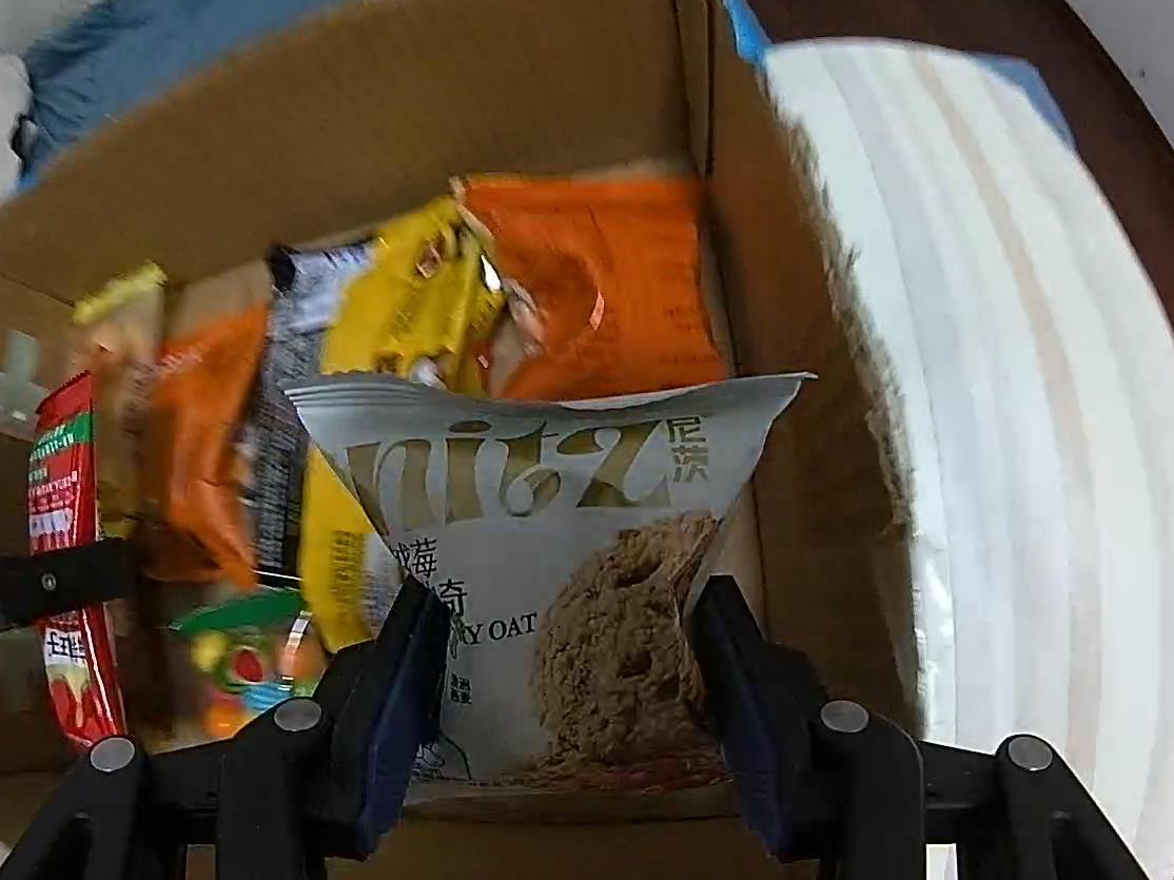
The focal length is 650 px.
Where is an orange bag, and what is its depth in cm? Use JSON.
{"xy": [600, 260], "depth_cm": 17.5}
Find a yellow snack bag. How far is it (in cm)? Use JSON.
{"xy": [417, 313], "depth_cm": 20.3}
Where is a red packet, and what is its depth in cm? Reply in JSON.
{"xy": [84, 693], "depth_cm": 15.7}
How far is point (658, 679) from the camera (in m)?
0.094
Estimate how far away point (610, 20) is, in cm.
16.9
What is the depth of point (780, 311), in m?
0.148
